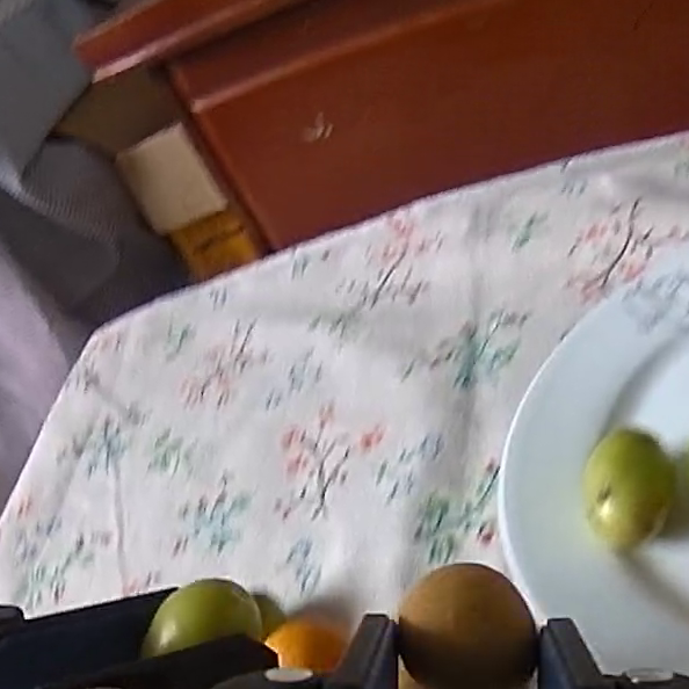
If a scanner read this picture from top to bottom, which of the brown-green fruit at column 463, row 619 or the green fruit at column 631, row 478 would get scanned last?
The brown-green fruit.
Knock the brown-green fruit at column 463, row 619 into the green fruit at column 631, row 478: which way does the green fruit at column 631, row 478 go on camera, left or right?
Right.
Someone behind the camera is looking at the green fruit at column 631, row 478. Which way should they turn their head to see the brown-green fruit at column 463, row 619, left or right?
Left.
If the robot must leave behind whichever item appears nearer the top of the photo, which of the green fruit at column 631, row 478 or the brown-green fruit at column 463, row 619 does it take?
The brown-green fruit.
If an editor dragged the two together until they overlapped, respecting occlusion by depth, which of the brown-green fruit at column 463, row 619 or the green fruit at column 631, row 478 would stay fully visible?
The brown-green fruit.
